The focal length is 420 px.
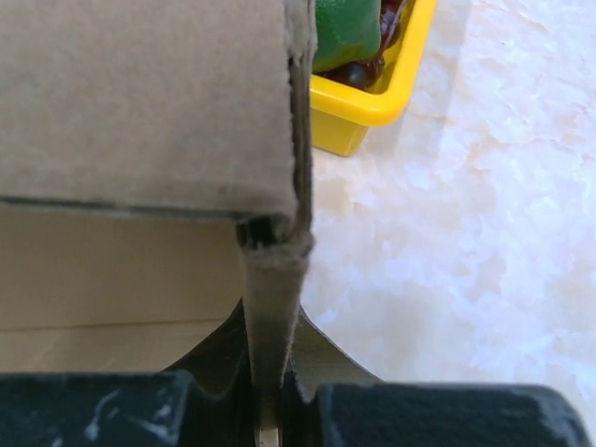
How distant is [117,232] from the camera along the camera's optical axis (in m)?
0.224

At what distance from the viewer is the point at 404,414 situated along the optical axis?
0.032m

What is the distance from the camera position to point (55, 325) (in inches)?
7.98

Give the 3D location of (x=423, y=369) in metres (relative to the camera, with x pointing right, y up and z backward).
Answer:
(0.064, -0.075, -0.216)

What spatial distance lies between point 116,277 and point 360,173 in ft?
0.503

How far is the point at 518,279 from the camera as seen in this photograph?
0.801 ft

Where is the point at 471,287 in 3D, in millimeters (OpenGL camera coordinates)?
(98, -36, -239)

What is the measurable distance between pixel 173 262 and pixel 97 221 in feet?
0.160

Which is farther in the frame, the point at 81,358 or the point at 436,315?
the point at 436,315

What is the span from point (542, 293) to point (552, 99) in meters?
0.152

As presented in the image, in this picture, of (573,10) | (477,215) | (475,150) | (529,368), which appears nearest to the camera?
(529,368)

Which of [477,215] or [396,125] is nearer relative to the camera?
[477,215]

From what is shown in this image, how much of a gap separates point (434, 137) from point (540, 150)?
0.073m

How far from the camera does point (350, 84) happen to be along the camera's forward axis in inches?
9.44

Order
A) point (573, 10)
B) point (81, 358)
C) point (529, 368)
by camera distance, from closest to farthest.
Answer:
point (81, 358) < point (529, 368) < point (573, 10)

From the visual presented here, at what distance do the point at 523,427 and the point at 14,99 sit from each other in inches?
2.47

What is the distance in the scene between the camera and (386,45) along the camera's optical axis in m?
0.238

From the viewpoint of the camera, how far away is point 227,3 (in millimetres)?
61

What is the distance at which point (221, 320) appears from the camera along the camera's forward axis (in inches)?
8.42

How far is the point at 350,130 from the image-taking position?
0.238 metres

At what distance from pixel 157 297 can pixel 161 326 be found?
1.5 cm

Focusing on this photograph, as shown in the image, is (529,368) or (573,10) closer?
(529,368)

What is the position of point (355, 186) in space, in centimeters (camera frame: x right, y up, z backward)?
(3.5, 2.2, -25.9)
